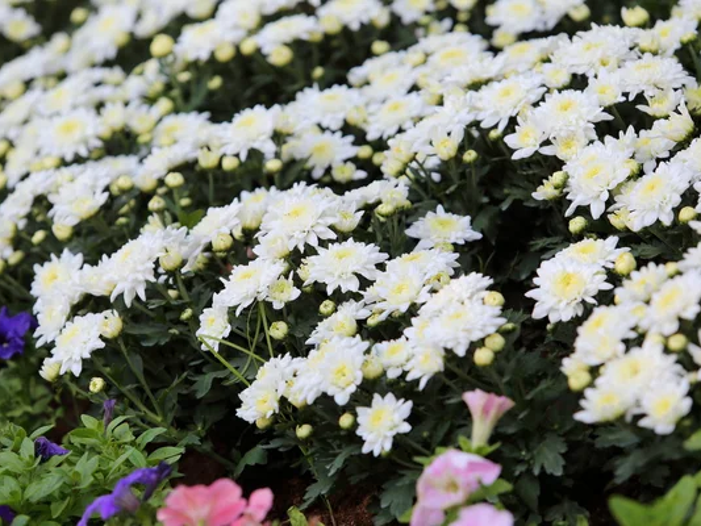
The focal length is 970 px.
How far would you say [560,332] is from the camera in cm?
274

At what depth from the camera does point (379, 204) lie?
10.6 feet

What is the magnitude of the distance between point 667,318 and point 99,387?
5.57 feet

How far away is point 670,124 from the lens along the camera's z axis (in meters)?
2.96

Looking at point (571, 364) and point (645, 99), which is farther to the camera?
point (645, 99)

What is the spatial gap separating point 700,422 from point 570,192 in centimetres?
92

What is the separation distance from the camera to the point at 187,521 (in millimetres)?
2233

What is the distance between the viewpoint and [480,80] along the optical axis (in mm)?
3571

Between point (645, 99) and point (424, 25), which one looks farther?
point (424, 25)

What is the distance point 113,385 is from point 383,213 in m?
1.08

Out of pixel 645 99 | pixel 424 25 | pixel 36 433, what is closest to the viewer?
pixel 36 433

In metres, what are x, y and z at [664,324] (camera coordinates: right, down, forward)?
(0.73, 0.14, 2.27)

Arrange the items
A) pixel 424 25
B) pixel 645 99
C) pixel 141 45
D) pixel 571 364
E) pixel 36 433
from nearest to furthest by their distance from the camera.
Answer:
pixel 571 364
pixel 36 433
pixel 645 99
pixel 424 25
pixel 141 45

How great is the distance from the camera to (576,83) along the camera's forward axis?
11.3ft

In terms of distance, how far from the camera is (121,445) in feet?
9.26

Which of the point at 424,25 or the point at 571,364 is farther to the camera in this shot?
the point at 424,25

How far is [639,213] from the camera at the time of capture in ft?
8.93

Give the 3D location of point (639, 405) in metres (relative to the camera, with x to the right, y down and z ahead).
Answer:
(0.66, 0.33, 2.24)

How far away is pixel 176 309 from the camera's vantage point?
330 centimetres

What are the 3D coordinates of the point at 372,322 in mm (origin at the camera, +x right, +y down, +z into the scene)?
(62, 166, 2704)

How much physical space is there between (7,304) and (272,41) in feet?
5.42

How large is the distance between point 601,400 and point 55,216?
2.32 meters

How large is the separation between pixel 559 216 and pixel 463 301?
30.1 inches
